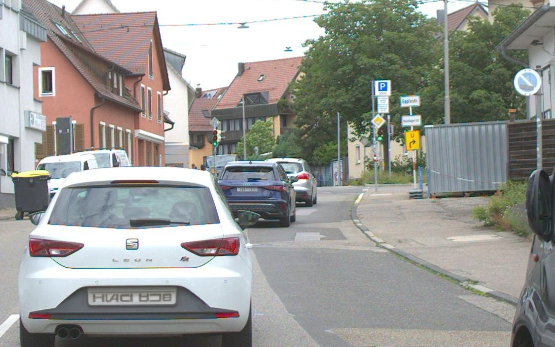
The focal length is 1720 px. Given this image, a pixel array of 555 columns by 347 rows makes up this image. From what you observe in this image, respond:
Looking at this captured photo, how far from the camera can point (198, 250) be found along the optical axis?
470 inches

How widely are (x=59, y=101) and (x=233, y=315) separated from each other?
2637 inches

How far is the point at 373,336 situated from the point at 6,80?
4531cm

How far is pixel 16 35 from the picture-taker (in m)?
60.0

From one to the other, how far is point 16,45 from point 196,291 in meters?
49.1

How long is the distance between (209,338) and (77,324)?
926 millimetres

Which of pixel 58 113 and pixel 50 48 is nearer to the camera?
pixel 50 48

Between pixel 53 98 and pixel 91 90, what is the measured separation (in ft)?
5.86

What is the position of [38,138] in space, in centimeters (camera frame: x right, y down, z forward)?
(-876, -127, 6279)

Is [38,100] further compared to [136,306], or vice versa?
[38,100]

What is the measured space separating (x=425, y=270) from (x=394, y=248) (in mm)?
5499

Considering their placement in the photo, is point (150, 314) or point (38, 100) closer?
point (150, 314)

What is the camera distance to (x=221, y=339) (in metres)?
12.0

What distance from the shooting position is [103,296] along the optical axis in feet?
38.8

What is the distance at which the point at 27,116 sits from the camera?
6140cm

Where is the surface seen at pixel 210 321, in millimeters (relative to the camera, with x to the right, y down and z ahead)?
(-466, 1018, 11950)

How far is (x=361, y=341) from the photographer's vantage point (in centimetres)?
1452

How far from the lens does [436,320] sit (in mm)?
16724

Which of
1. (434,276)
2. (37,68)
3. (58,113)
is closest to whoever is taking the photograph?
(434,276)

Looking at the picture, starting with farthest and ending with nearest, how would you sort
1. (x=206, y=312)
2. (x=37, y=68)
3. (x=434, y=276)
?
(x=37, y=68)
(x=434, y=276)
(x=206, y=312)

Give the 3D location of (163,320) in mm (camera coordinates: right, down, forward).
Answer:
(-791, 1010, 11880)

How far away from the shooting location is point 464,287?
821 inches

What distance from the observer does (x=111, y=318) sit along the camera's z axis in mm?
11870
